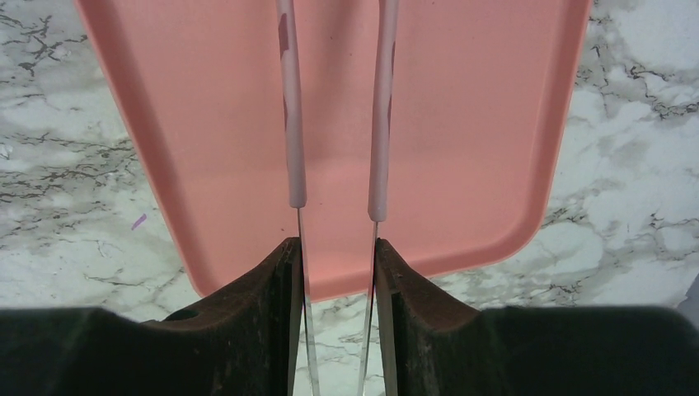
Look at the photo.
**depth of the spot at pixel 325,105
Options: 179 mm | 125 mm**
179 mm

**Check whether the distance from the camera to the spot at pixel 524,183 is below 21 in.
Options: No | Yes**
Yes

